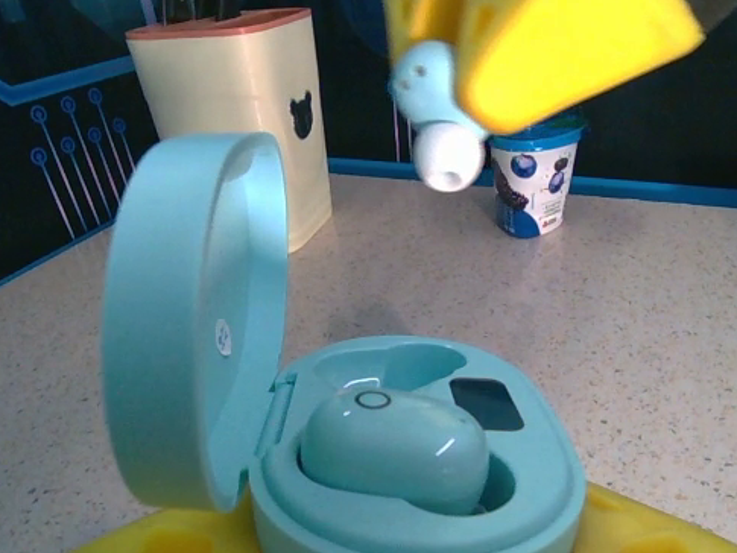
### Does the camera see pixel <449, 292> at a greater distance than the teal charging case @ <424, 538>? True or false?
true

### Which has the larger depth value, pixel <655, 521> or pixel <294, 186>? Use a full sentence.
Of the pair pixel <655, 521> and pixel <294, 186>, the one farther out is pixel <294, 186>.

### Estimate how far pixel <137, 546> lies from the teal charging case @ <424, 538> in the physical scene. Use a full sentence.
The estimated distance from pixel <137, 546> to the teal charging case @ <424, 538> is 1.3 in.

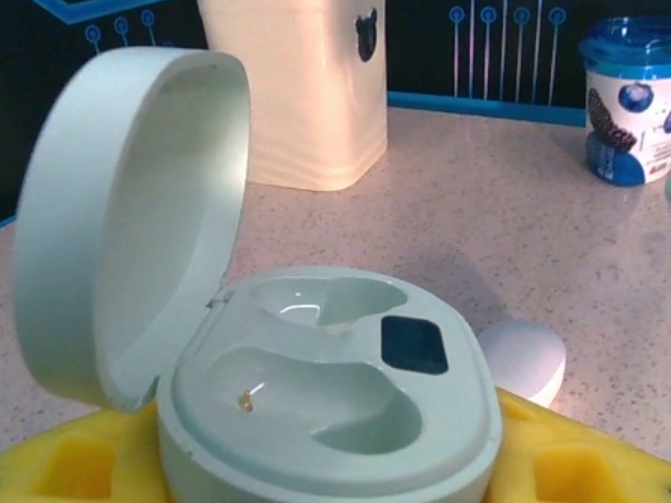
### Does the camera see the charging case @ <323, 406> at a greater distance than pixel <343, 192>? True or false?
false

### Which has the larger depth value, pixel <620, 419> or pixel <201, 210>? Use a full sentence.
Of the pair pixel <620, 419> and pixel <201, 210>, the one farther out is pixel <620, 419>.

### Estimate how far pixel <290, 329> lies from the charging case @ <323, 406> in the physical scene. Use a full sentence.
The estimated distance from pixel <290, 329> to the charging case @ <323, 406> is 0.5 in.

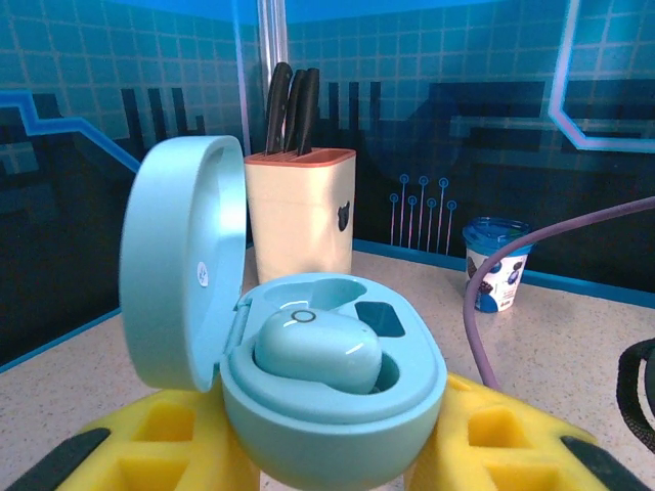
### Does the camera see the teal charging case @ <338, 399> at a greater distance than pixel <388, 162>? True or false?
false

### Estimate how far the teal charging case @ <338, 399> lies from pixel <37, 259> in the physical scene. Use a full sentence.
The estimated distance from the teal charging case @ <338, 399> to pixel <37, 259> is 22.4 in.

